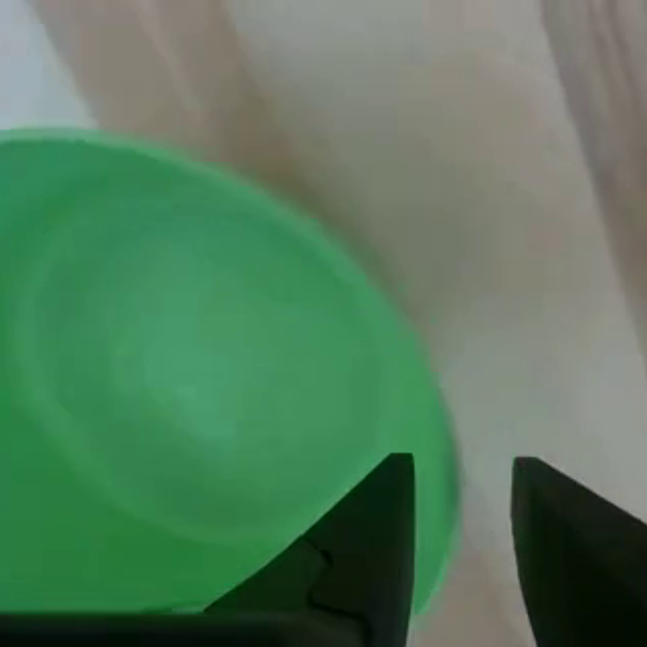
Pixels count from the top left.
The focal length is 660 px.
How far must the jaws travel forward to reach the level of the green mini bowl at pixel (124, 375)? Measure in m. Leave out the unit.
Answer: 0.05
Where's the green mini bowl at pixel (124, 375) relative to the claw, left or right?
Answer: left
